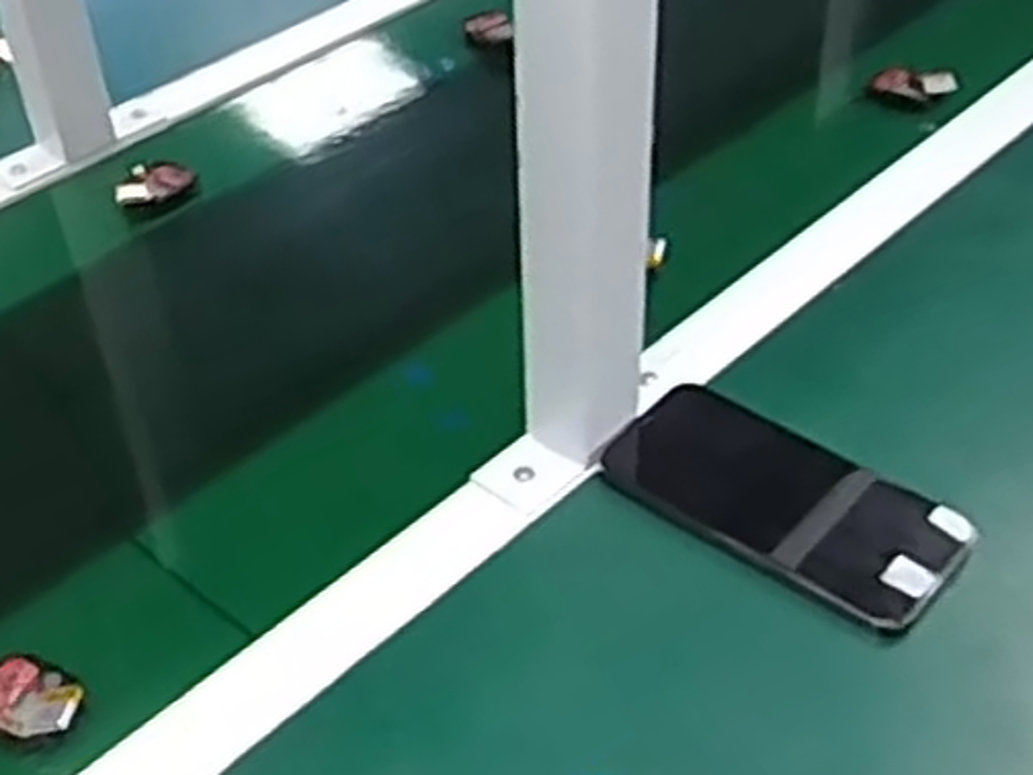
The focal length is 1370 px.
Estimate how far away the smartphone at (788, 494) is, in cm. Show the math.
Edges: (628, 425), (946, 583)
Real size across the view ≈ 16.3 cm
Apparent size = √((946 - 628)² + (583 - 425)²) = 355 px
Distance = focal length × real size / apparent size = 1370 × 16.3 / 355 = 62.9 cm
